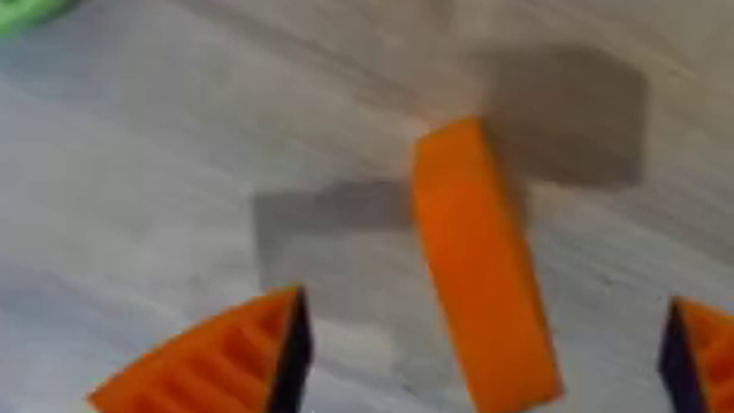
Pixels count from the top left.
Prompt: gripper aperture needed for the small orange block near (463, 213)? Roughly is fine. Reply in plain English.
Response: Best guess: 22 millimeters.

